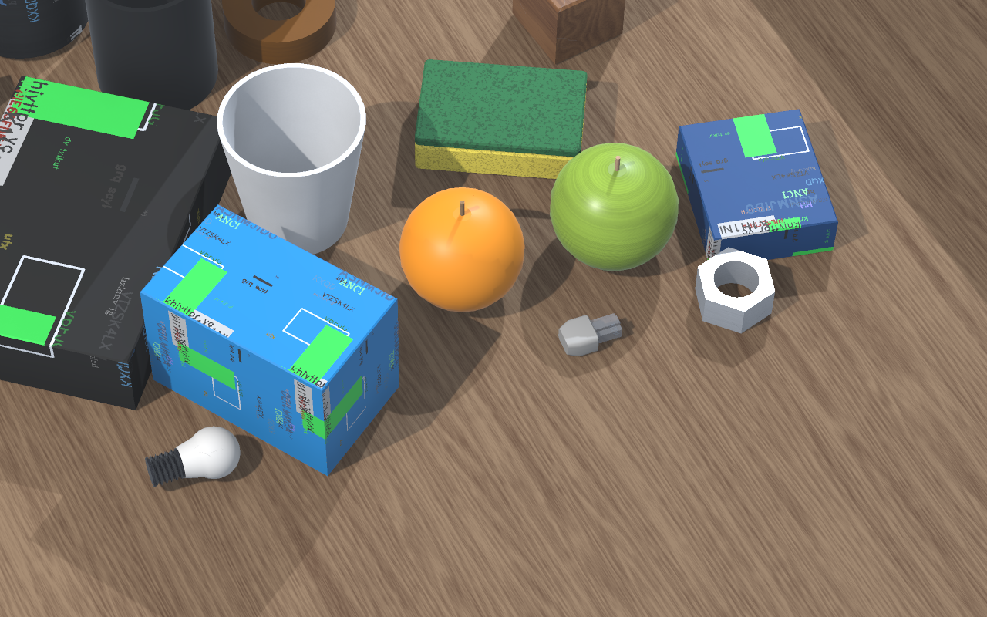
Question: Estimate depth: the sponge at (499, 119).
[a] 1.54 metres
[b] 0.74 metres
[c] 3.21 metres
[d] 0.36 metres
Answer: a

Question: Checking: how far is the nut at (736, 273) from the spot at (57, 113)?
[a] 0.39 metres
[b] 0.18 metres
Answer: a

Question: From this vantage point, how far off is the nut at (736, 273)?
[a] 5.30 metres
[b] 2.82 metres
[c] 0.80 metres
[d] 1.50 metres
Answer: d

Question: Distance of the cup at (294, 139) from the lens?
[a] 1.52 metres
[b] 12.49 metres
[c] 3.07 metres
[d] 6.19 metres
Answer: a

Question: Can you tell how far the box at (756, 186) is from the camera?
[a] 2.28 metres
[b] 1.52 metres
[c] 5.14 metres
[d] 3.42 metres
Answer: b

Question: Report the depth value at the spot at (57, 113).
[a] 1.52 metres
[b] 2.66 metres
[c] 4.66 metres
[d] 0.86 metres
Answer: a

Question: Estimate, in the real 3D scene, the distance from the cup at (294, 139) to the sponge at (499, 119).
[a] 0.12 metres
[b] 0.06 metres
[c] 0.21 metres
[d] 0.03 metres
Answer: a

